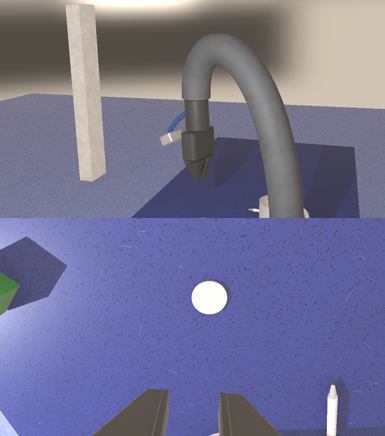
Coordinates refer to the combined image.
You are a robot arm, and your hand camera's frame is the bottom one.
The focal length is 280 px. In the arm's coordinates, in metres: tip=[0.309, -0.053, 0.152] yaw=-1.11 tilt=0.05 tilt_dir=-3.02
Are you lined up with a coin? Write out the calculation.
Coin: at (209, 297)
Going straight down, the gripper lands at: (202, 294)
Gap right in the picture ≈ 0.005 m
Gap up in the picture ≈ -0.001 m
Picture right, in the arm's axes = (cos(yaw), sin(yaw)) = (cos(-1.11), sin(-1.11)) = (0.445, -0.896)
Picture up, in the arm's axes = (-sin(yaw), cos(yaw)) = (0.896, 0.445)
Move = gap right * picture right + gap up * picture up = 0.005 * (0.445, -0.896) + (-0.001) * (0.896, 0.445) = (0.001, -0.005) m
New position = tip + move = (0.309, -0.053) + (0.001, -0.005) = (0.310, -0.058) m
Length of the move = sqrt(0.001^2 + (-0.005)^2) = 0.005 m
Lined up (within 0.02 m)? 0.005 < 0.02, so yes
